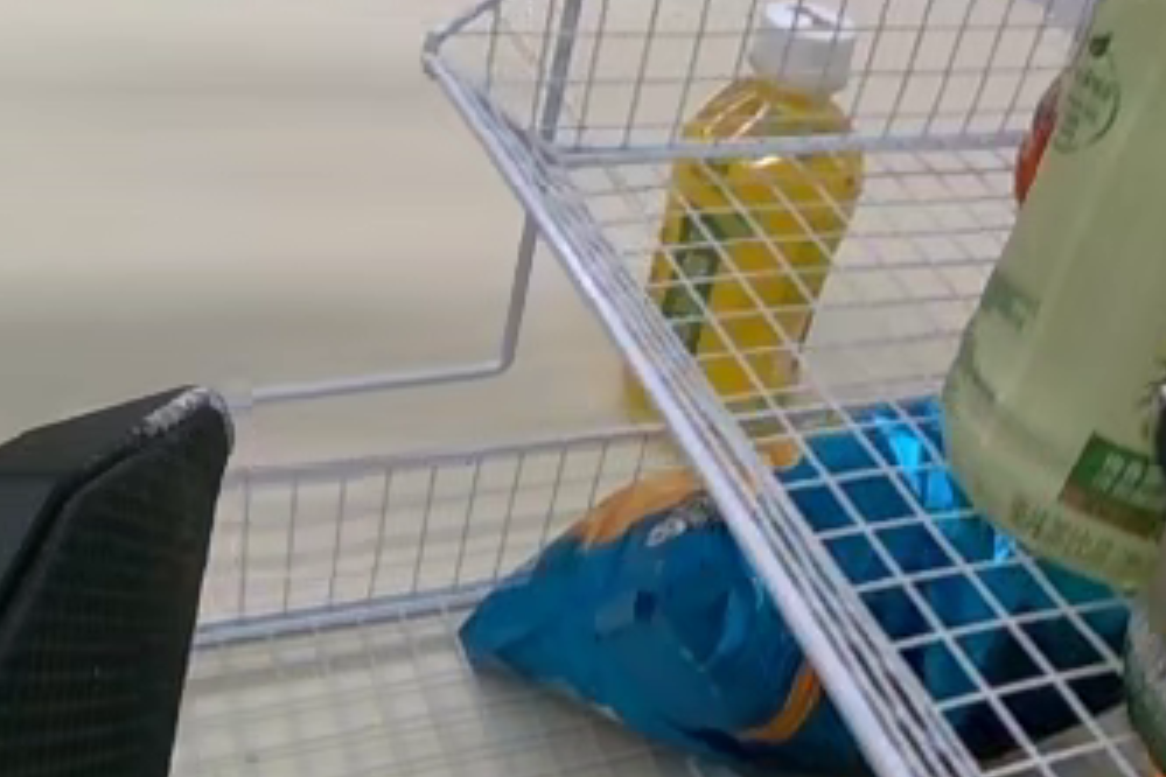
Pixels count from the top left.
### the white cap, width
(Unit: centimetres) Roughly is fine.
3 cm

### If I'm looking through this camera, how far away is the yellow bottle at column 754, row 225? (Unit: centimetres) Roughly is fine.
40 cm

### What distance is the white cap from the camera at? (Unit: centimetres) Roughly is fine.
39 cm

